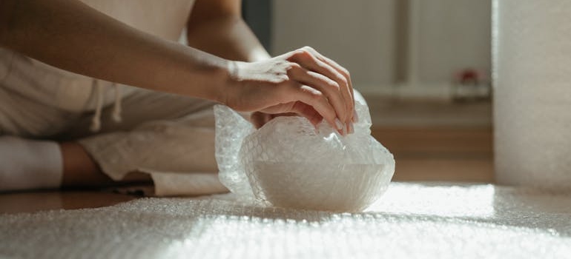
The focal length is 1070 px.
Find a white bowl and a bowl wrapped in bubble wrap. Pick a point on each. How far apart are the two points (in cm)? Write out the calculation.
White bowl: at (319, 185), depth ≈ 113.2 cm
Bowl wrapped in bubble wrap: at (302, 161), depth ≈ 112.8 cm
Offset in the image plane ≈ 3.1 cm
Depth offset = 113.2 − 112.8 = 0.4 cm
Total distance = √(offset in the image plane² + depth offset²) = √(3.1² + 0.4²) = 3.1 cm
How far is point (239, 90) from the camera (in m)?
1.111
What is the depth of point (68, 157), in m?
1.489
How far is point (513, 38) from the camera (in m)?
1.497
